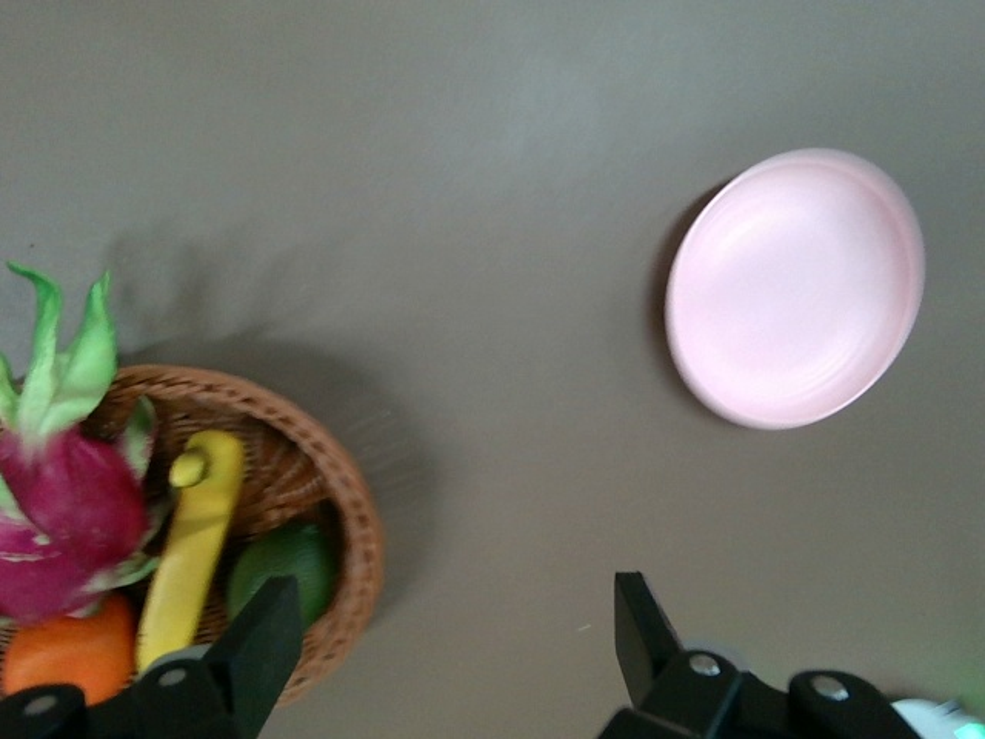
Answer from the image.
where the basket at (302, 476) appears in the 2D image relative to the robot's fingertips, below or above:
Above.
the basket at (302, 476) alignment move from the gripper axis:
Left: 12.1 centimeters, down: 4.1 centimeters.
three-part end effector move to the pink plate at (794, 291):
Right: 23.7 centimeters, up: 8.7 centimeters, forward: 28.8 centimeters.
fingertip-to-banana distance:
21.5 centimeters.
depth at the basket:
41.2 centimeters.
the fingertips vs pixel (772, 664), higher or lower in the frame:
Higher.
